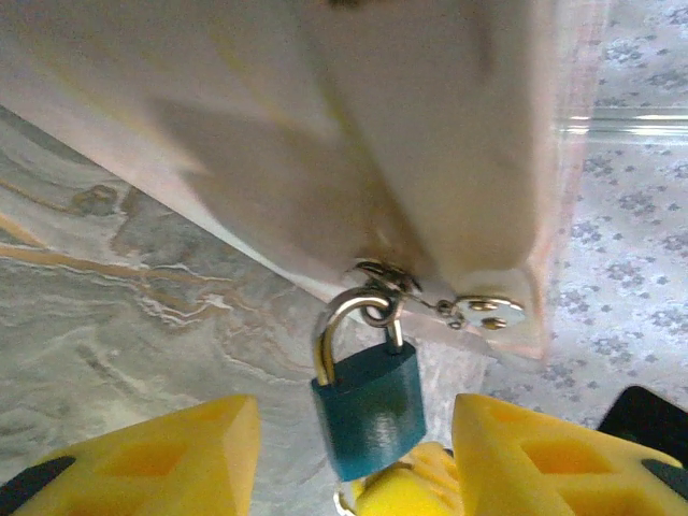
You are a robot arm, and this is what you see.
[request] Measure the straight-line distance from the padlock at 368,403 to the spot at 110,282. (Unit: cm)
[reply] 6.3 cm.
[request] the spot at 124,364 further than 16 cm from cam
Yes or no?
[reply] No.
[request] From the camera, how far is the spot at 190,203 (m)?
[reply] 0.098 m.
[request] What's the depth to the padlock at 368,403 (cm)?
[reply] 9.1 cm.
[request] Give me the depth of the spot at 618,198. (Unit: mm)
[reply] 670 mm.
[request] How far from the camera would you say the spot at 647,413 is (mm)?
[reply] 146 mm.
